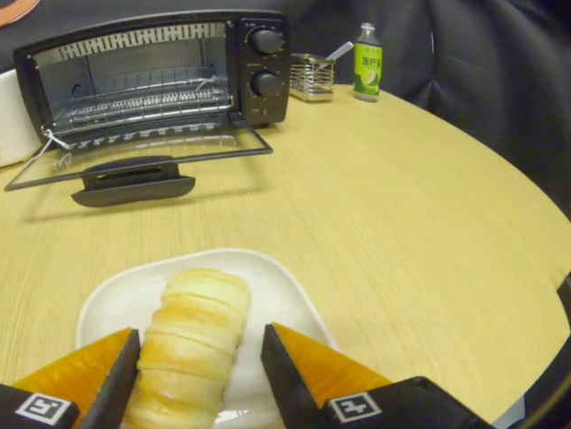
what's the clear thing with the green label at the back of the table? a bottle
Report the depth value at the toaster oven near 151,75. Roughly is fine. 17 inches
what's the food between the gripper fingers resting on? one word plate
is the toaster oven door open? Yes, the door is folded down open.
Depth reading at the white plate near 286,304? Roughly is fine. 7 inches
